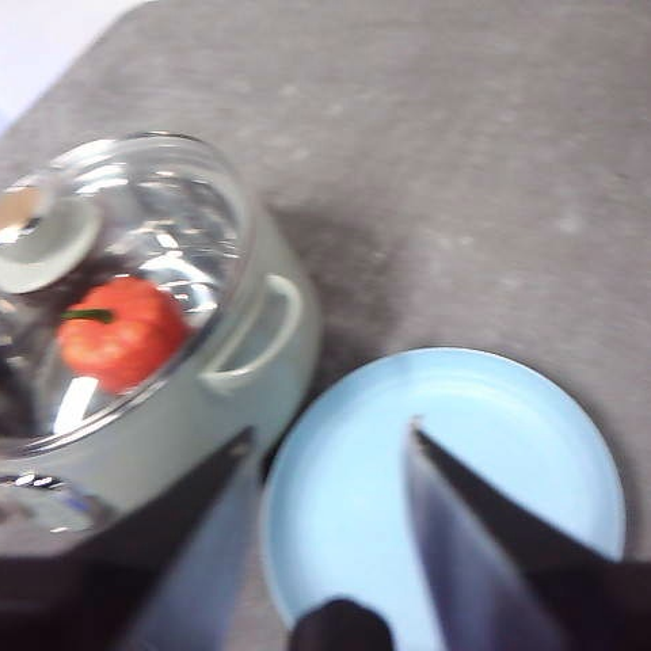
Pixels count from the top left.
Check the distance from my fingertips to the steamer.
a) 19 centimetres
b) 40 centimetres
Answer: a)
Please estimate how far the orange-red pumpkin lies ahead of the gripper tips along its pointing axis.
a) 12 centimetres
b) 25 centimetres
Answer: b)
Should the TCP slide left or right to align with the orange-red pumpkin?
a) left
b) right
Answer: a)
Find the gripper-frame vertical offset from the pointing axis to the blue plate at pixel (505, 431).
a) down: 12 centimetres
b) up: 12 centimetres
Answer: a)
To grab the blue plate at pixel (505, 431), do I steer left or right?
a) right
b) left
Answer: a)
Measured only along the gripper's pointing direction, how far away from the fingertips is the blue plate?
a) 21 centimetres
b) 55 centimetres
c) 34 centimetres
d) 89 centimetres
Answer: a)
